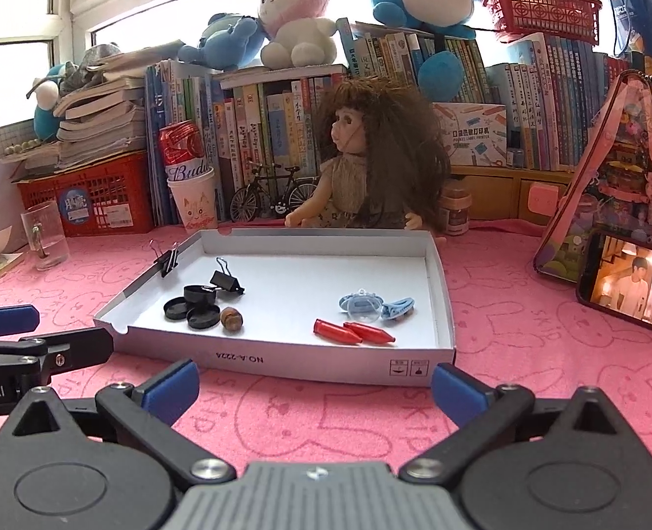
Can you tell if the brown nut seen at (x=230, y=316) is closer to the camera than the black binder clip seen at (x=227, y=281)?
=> Yes.
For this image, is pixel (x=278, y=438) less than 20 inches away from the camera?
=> Yes.
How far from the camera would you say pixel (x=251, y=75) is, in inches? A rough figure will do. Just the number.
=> 21
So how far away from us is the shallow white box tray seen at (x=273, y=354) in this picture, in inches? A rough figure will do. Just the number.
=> 10
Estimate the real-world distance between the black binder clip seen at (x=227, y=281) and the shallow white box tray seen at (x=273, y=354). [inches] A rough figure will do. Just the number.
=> 6
